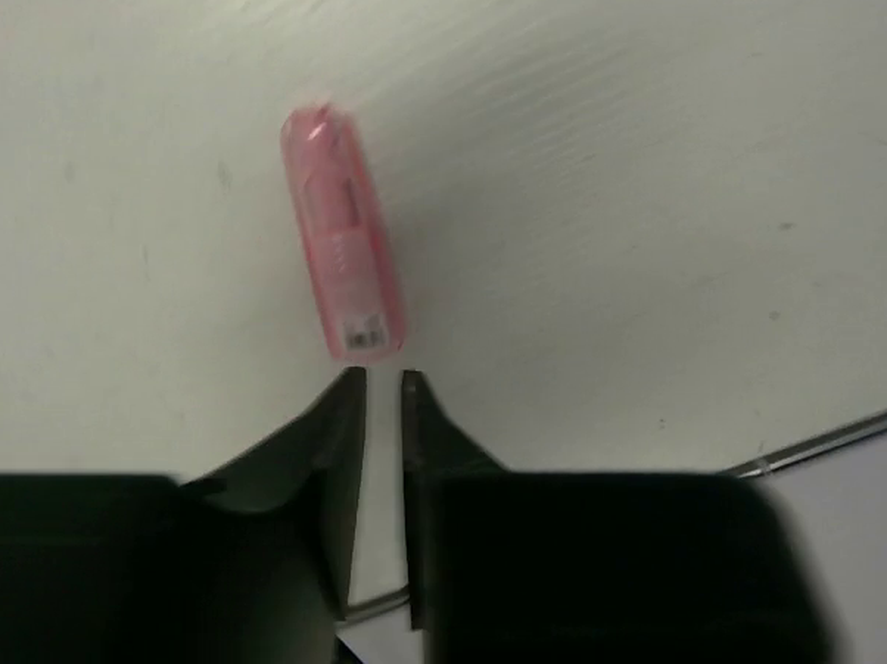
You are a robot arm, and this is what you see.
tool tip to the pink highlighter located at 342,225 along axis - 5 centimetres
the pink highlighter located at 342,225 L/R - left
